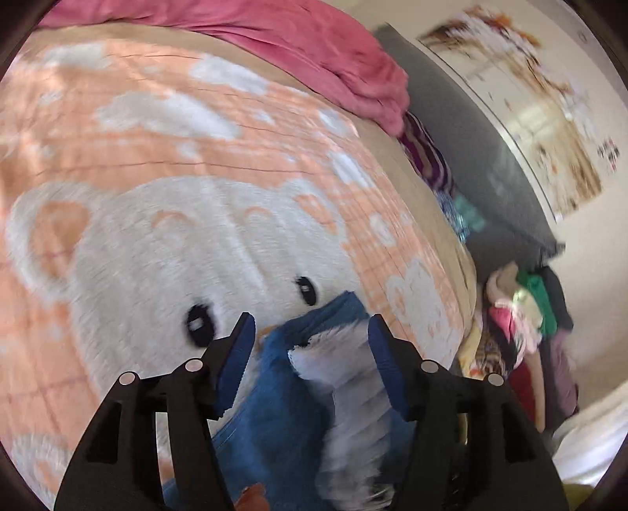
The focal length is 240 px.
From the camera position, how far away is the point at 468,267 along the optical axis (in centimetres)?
91.0

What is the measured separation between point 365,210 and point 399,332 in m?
0.205

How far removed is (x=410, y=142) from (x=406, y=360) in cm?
129.6

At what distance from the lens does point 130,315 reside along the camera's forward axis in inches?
4.55

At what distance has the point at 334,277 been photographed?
26.9 centimetres

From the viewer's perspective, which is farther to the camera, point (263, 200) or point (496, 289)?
point (496, 289)

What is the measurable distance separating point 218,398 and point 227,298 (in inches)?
4.52

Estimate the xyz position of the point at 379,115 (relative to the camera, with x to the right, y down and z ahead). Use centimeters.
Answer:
(27.8, -58.9, 83.5)

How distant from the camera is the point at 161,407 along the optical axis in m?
0.059

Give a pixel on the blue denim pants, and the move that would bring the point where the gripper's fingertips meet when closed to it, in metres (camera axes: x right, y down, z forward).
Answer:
[283,397], offset (-0.020, 0.062, 0.017)

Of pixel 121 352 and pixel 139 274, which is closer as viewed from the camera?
pixel 121 352

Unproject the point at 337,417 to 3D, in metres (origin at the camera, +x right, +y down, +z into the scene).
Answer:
(0.020, 0.119, 0.153)

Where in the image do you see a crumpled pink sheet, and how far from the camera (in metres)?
(314, 51), 0.510 metres

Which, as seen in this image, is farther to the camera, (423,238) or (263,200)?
(423,238)

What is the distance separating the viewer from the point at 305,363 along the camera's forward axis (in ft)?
0.543

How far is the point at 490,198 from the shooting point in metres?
1.090

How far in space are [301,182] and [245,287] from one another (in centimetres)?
17.0

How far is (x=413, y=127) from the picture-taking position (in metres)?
1.112

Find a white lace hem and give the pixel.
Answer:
(345, 377)

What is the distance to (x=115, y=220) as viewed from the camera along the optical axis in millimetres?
127
